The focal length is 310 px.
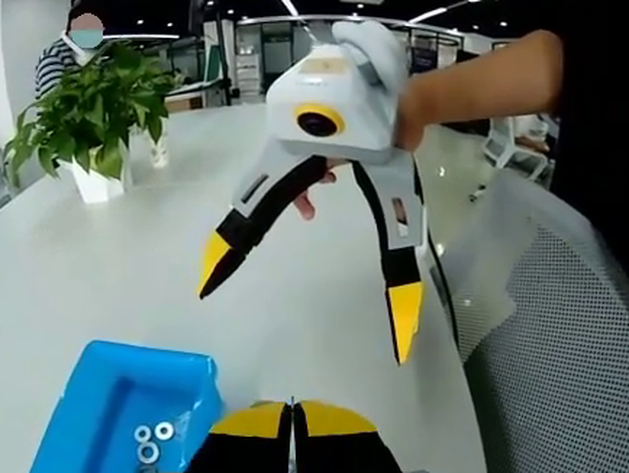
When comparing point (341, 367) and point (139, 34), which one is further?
point (139, 34)

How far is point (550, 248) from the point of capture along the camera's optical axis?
0.745 ft

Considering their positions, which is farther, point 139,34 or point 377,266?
point 139,34

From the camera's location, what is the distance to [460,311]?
32.4cm

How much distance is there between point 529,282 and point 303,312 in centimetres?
23.5

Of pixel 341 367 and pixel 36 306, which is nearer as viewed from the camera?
pixel 341 367

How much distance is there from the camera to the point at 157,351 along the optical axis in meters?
0.20

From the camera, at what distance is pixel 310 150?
0.20m

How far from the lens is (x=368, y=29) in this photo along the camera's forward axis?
145 millimetres

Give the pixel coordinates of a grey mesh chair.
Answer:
(574, 379)

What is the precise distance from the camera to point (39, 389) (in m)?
0.19

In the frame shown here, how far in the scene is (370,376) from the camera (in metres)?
0.24

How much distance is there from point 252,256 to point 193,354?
0.20 metres

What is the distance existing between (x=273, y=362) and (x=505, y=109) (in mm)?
312

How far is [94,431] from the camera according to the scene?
16.5 cm

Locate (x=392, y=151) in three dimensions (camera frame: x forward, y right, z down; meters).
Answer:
(0.188, 0.050, -0.055)

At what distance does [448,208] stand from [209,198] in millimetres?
2145

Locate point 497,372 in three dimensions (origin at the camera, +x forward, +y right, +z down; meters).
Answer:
(0.237, 0.181, 0.125)
